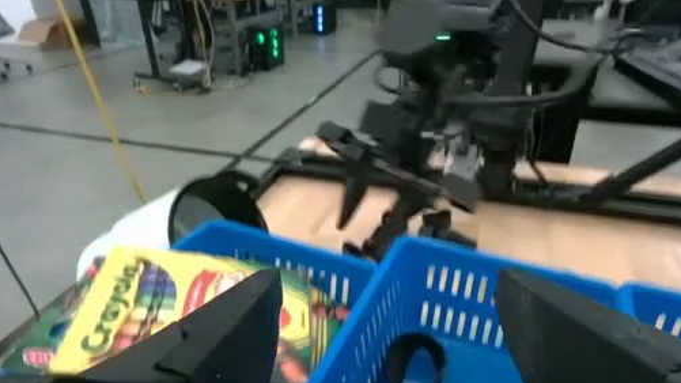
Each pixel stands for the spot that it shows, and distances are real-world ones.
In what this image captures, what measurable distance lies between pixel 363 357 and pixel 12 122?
4.293m

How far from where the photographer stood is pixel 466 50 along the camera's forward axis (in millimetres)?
420

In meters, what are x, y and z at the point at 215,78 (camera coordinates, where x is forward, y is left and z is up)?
(4.543, 1.272, 1.154)

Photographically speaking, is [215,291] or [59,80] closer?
[215,291]

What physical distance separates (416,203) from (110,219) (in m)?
2.228

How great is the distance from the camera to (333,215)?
0.662 metres

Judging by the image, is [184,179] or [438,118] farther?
[184,179]

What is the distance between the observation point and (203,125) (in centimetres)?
339.8

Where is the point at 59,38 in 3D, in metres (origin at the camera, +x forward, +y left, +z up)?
(5.491, 3.456, 1.877)

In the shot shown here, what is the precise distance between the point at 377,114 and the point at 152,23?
14.999 ft

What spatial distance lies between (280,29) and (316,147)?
4429 millimetres

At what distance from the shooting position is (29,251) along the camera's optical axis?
2.039 m

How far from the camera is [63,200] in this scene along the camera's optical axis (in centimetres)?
245.7

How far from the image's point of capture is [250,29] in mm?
4693

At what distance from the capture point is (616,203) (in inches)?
25.40

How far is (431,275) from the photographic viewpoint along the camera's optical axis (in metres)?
0.246

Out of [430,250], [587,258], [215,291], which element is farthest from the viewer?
[587,258]

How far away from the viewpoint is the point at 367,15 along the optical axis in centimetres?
622.1

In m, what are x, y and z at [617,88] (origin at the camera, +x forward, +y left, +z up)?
(0.994, -0.636, 0.235)

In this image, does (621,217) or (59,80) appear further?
(59,80)

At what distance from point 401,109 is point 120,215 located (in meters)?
2.237

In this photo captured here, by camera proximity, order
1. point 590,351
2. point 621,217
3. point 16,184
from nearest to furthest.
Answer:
1. point 590,351
2. point 621,217
3. point 16,184

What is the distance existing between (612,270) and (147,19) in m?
4.372
